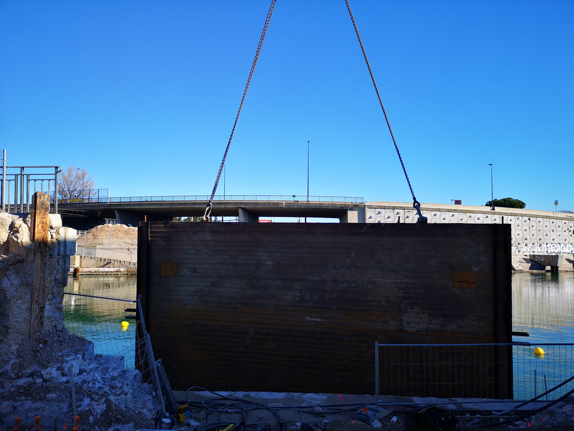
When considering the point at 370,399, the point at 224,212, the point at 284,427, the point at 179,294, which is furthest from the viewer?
the point at 224,212

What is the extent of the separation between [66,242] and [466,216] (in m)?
55.0

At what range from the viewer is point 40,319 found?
519 cm

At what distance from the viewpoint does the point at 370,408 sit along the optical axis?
5.66m

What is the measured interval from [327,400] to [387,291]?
2.14 meters

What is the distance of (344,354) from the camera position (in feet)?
22.1

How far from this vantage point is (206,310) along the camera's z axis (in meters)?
7.24

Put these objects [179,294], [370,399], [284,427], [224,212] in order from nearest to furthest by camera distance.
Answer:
[284,427]
[370,399]
[179,294]
[224,212]

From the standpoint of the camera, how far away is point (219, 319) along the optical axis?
7.18m

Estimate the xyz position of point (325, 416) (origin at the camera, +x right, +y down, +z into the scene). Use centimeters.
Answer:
(58, 302, 557)

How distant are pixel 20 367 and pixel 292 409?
149 inches

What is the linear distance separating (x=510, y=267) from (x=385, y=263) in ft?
6.86

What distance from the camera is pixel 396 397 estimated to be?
6.16m

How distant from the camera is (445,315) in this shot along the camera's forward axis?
659cm

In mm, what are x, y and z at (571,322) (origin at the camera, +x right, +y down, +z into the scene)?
(13848, 5194, 17938)

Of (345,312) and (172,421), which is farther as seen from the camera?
(345,312)

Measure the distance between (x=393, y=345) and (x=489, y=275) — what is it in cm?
246

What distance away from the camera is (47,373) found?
15.3 feet

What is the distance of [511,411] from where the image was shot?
5539 millimetres

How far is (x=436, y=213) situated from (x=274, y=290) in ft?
161

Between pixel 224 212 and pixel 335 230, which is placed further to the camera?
pixel 224 212

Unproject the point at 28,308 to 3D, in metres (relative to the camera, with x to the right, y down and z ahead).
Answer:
(-3.53, 1.27, 5.04)
